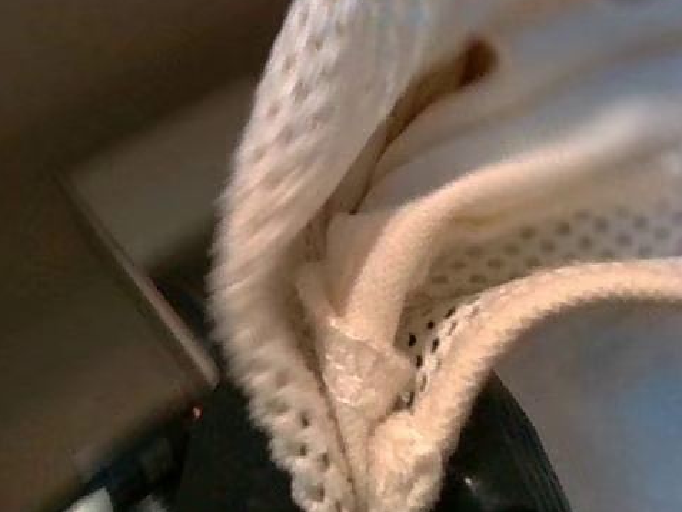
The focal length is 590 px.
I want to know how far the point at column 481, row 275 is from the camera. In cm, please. 7.6 cm
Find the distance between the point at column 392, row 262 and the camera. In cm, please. 6.6 cm
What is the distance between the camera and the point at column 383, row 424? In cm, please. 6.4 cm
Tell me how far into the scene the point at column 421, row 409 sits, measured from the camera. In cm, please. 6.2 cm
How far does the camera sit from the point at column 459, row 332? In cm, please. 6.5 cm
